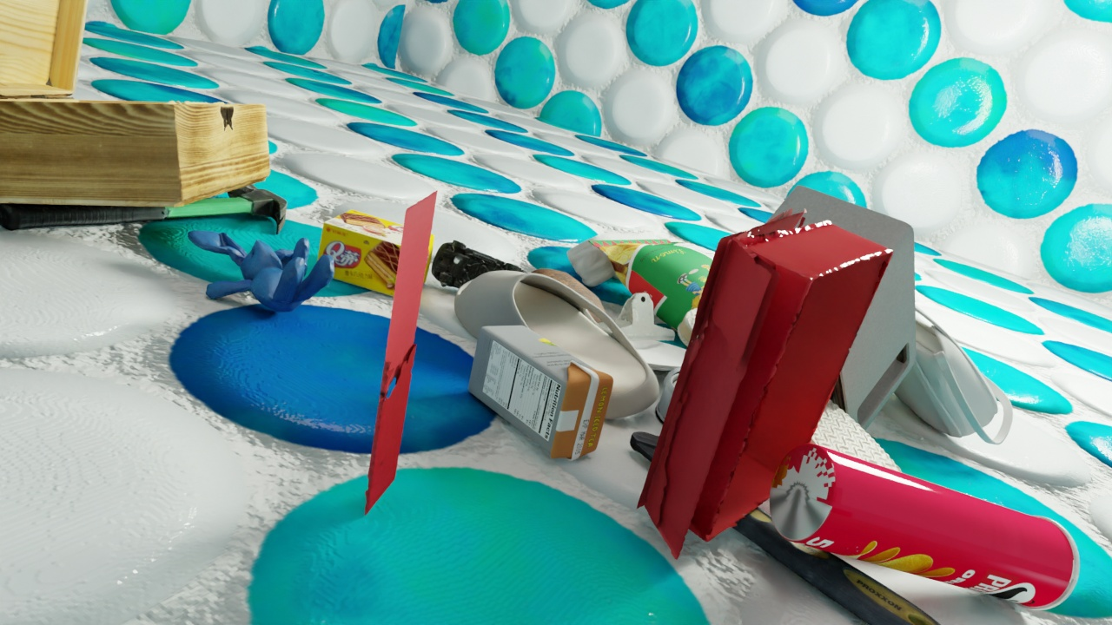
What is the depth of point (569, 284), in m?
0.913
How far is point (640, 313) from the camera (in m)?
0.877
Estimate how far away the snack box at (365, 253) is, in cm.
89.1
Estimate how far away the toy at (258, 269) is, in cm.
75.7
